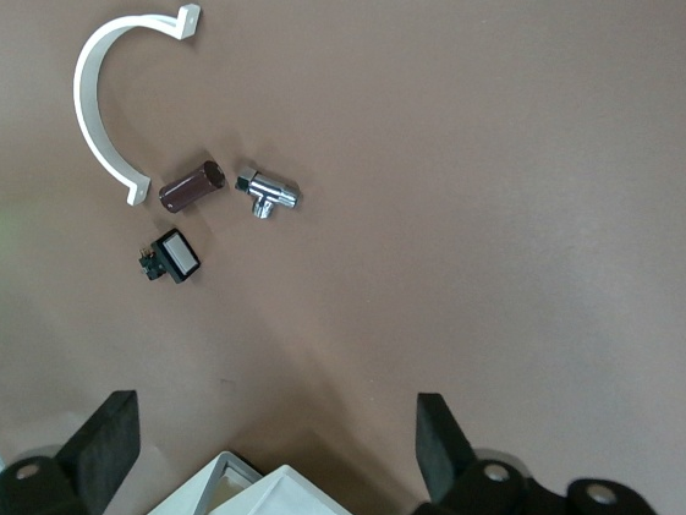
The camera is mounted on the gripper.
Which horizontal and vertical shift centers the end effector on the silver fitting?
0.9 in left, 3.2 in up.
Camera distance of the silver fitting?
17.1 in.
